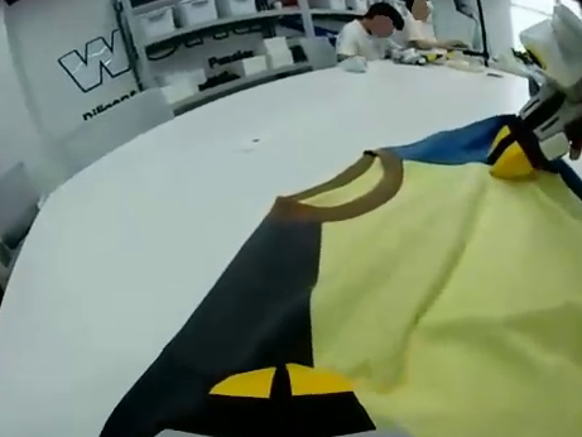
The straight-line distance between the white worktop near (149, 211) and the dark sleeve near (237, 325) is 212 millimeters.
The estimated depth of the white worktop near (149, 211) from the camera is 284 millimeters.
The estimated distance from the spot at pixel (176, 81) to the spot at pixel (359, 371) is 2108 millimeters.
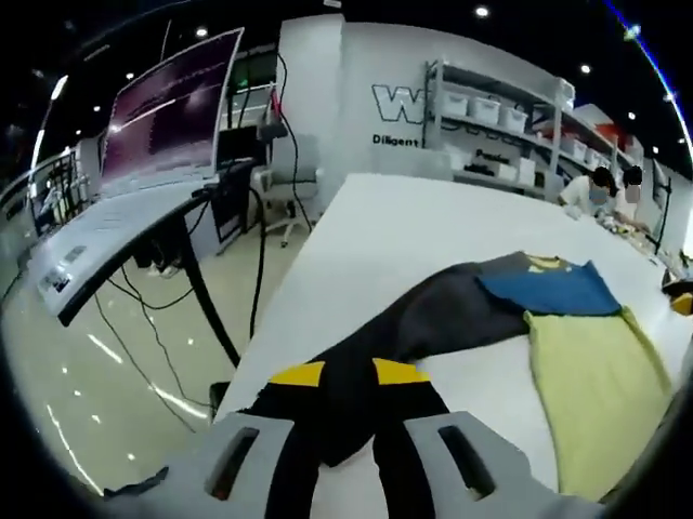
The straight-line distance between the dark grey sleeve near (433, 314) and the wide white table near (433, 216) is 355 millimeters.
The estimated depth of the spot at pixel (420, 174) from the camera is 1117 millimeters.
The estimated distance from the spot at pixel (246, 223) to the spot at pixel (207, 97) is 2217 millimeters.
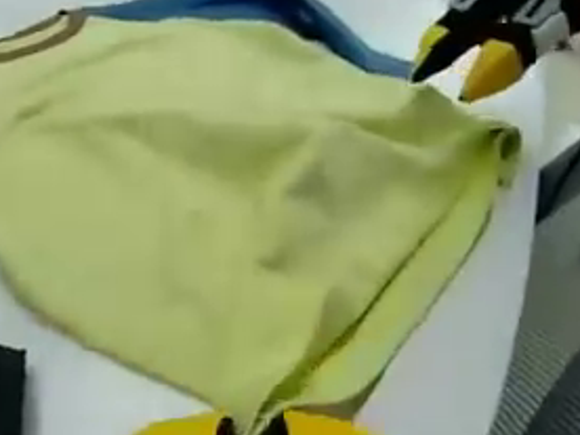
The straight-line distance between the spot at pixel (526, 114) and the garment near (209, 196) is 373 millimeters.
The estimated depth of the spot at pixel (3, 312) from the camera is 150 millimeters.
The estimated distance from the spot at pixel (93, 339) to the spot at pixel (192, 53) is 258 millimeters.
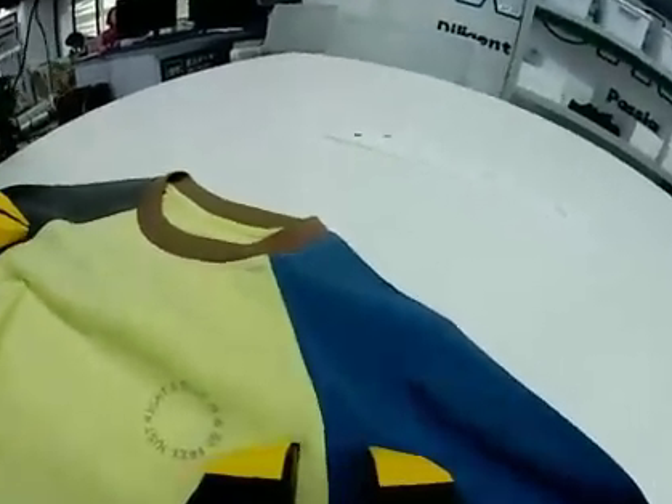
The straight-line distance between the blue sleeve near (464, 405) and the garment near (127, 357) is 151 millimeters.
The estimated depth of the garment near (127, 357) from the camera is 128 millimeters.
The estimated distance from the spot at pixel (531, 289) to the spot at pixel (324, 328) is 142 millimeters.
